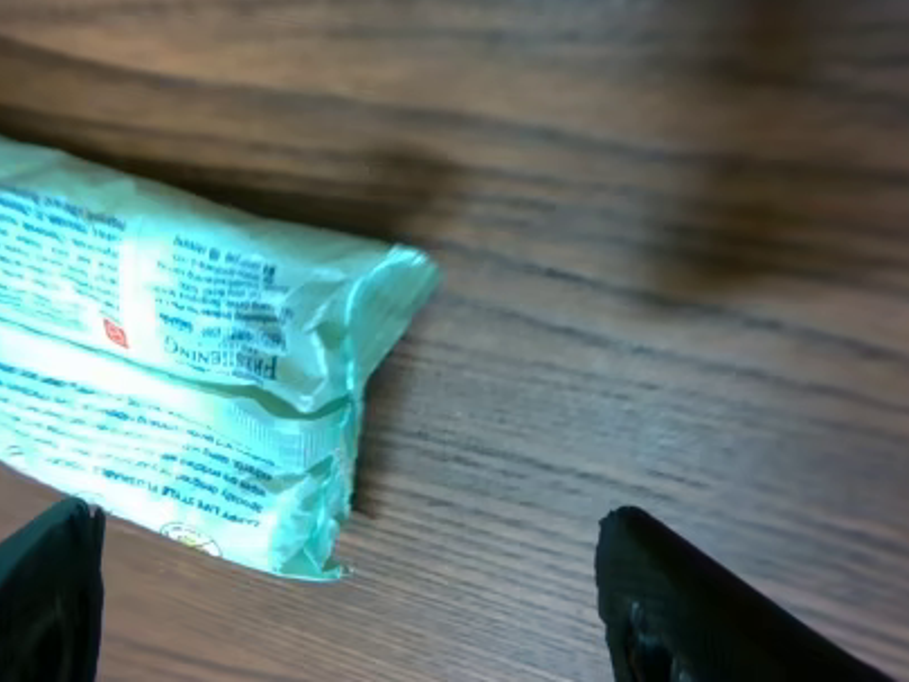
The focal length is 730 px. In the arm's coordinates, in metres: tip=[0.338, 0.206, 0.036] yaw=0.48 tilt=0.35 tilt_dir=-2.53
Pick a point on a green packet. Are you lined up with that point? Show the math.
Green packet: at (142, 334)
Where the gripper would land: (452, 364)
Gap right in the picture ~ -0.048 m
Gap up in the picture ~ 0.010 m
Picture right, in the arm's axes = (cos(yaw), sin(yaw)) = (cos(0.48), sin(0.48)) = (0.887, 0.462)
Picture up, in the arm's axes = (-sin(yaw), cos(yaw)) = (-0.462, 0.887)
Move = gap right * picture right + gap up * picture up = -0.048 * (0.887, 0.462) + 0.010 * (-0.462, 0.887) = (-0.047, -0.013) m
Target = tip + move = (0.338, 0.206) + (-0.047, -0.013) = (0.291, 0.193) m
Length of the move = sqrt((-0.047)**2 + (-0.013)**2) = 0.049 m
Lined up (within 0.02 m)? 0.049 >= 0.02, so no
